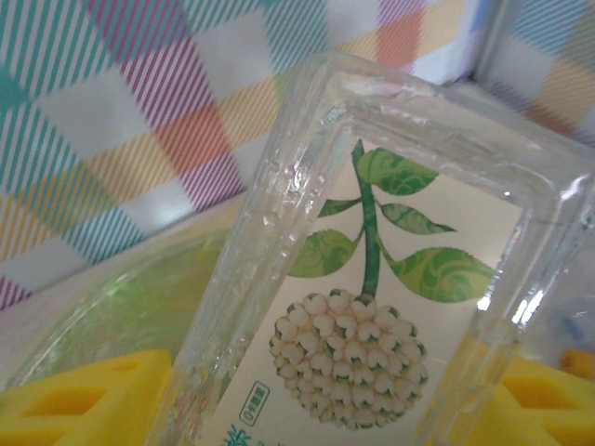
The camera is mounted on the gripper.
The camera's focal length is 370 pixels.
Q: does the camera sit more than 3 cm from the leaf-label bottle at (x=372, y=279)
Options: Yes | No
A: Yes
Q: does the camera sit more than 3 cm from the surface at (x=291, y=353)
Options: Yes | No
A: Yes
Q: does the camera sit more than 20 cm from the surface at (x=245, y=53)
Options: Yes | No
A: Yes
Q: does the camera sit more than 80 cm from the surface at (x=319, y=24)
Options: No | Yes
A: No
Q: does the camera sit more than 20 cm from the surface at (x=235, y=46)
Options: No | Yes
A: Yes
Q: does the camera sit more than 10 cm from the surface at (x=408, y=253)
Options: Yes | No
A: No
